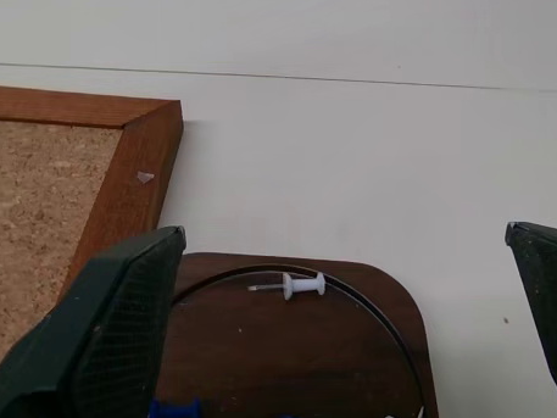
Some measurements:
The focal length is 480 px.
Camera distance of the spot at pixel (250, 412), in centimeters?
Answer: 13.5
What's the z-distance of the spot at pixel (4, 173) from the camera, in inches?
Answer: 7.1
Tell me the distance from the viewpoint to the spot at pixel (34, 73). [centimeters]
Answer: 22.8
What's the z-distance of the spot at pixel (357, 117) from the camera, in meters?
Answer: 0.224
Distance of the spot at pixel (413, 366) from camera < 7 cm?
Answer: Nope
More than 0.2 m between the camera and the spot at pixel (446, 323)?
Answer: Nope
